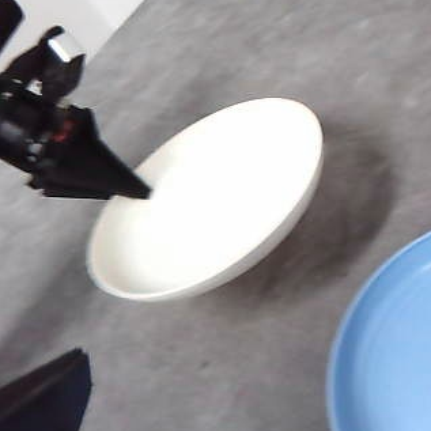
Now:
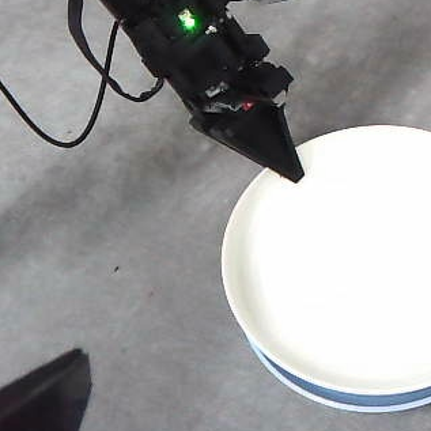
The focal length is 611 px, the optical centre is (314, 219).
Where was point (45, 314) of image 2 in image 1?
[134, 420]
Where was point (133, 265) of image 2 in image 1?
[222, 360]
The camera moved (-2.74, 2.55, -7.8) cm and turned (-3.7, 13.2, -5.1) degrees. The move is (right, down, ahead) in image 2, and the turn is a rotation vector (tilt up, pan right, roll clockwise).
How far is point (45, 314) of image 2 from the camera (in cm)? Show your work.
In image 1: (134, 420)
Lens distortion: small
Without the rotation = (134, 420) rotated by (3.7, -13.2, 5.1) degrees = (-46, 371)
Parallax in x = -46 - 45 = -91 px
Pixels from centre = -46 - 314 = -360 px
Depth = (focal length * move right - pixels from centre * move ahead) / parallax = (611 * (-2.74) - (-360) * (-7.8)) / (-91) = (-1674.14 - 2808) / (-91) = -4482.14 / (-91) = 49.3 cm
